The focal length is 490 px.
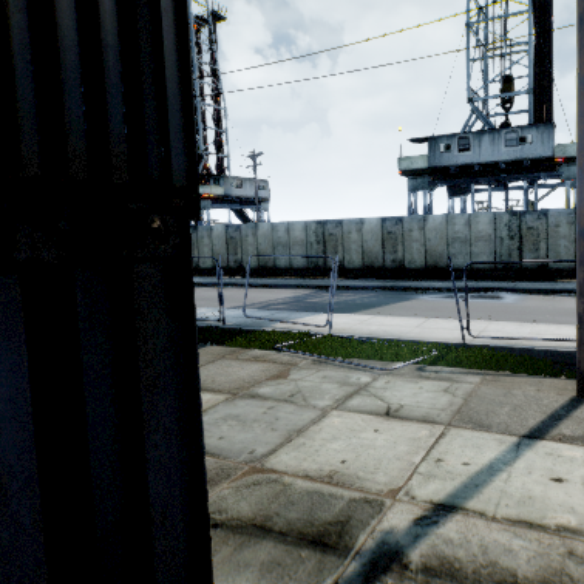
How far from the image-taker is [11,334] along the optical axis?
1.48m

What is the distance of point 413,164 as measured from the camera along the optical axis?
28862 millimetres

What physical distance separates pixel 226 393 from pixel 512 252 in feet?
61.3

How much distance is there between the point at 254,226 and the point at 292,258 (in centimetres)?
345

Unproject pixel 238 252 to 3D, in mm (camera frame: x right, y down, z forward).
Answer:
(-3229, -2585, 32476)

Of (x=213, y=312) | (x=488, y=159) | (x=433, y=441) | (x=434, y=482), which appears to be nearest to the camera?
(x=434, y=482)

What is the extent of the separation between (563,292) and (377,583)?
18809mm

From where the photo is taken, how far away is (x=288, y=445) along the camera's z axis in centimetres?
686

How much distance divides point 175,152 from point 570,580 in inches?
181

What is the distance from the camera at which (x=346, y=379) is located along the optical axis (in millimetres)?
9561

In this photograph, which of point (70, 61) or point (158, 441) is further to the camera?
point (70, 61)

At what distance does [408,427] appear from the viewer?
23.3 feet

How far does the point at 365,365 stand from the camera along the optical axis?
33.1 feet

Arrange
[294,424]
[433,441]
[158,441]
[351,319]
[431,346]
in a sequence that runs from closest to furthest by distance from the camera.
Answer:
[158,441] < [433,441] < [294,424] < [431,346] < [351,319]

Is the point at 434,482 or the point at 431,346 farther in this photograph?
the point at 431,346

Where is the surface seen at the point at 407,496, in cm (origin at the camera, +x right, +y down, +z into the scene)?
(127, 220, 531)

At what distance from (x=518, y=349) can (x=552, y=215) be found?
13.9m

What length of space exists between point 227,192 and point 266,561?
43.6 m

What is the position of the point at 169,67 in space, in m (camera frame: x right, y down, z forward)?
(-0.88, -1.66, 3.72)

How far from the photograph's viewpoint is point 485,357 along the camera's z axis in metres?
10.3

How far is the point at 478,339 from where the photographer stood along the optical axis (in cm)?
1197

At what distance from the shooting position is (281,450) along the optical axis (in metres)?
6.74
